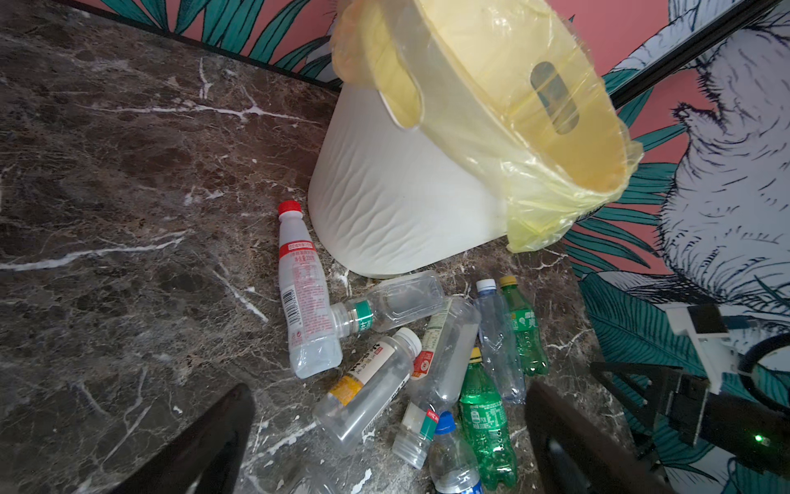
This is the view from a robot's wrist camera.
If the gripper stays where it is, which is closer to its fingertips, the yellow bag near (481, 71) or the blue-capped bottle near (451, 457)? the blue-capped bottle
Does the gripper undershoot the red cap near (286, 206) with its fingertips when it advances 21 inches in its pointing direction? no
Is your hand currently to the right of the red cap near (286, 206)? yes
Using the red cap near (286, 206) as the origin, is the yellow bag near (481, 71) up or down along the image's vertical axis? up
